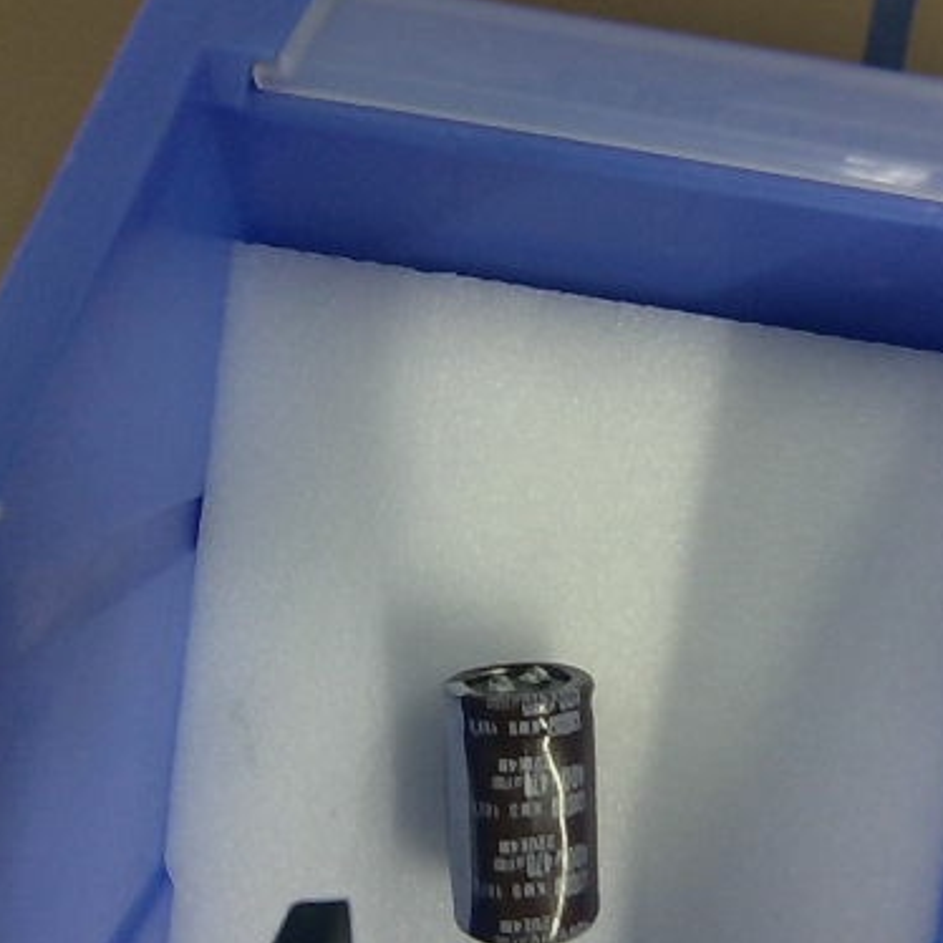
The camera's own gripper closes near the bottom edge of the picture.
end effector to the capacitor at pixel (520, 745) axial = 6.6 centimetres.
